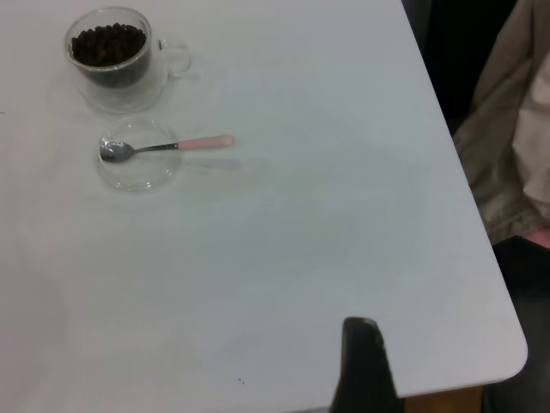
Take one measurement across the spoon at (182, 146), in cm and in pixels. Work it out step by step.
Physical size ~ 13.6 cm
Endpoints: (100, 152), (232, 144)
Size in pixels = sqrt((232 - 100)**2 + (152 - 144)**2) = 132 px
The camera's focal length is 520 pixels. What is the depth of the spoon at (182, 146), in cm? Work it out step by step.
Depth = focal length * physical size / size in pixels = 520 * 13.6 / 132 = 53.6 cm
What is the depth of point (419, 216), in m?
0.51
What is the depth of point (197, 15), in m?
0.63
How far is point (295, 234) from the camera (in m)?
0.50
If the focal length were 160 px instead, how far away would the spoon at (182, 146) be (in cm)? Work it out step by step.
Depth = focal length * physical size / size in pixels = 160 * 13.6 / 132 = 16.5 cm
